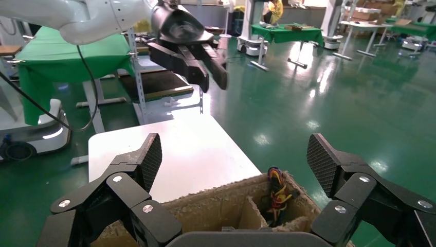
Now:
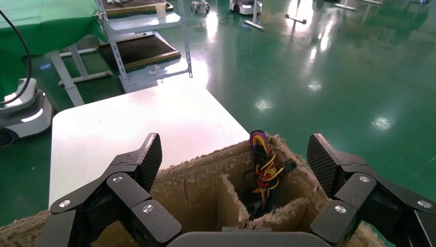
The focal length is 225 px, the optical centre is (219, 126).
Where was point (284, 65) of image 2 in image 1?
[285, 105]
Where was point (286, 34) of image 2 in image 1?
[288, 76]
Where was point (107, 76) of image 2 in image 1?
[121, 102]
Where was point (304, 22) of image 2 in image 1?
[305, 67]
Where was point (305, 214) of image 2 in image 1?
[305, 228]
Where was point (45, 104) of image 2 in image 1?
[65, 123]
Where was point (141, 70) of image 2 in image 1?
[157, 101]
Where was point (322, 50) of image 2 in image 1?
[320, 93]
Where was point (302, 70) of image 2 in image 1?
[301, 111]
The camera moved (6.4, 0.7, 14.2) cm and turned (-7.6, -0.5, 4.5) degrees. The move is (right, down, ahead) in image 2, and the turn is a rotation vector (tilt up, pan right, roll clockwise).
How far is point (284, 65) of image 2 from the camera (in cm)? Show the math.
In image 1: (285, 105)
Lens distortion: small
Without the rotation = (285, 105) rotated by (7.6, 0.5, -4.5) degrees = (286, 69)
Disparity in y = 69 − 65 = 4 px, too small to triangulate
Depth by eye ≈ 260.2 cm
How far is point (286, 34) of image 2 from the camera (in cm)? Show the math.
In image 1: (288, 76)
Lens distortion: small
Without the rotation = (288, 76) rotated by (7.6, 0.5, -4.5) degrees = (288, 38)
Disparity in y = 38 − 34 = 4 px, too small to triangulate
Depth by eye ≈ 335.8 cm
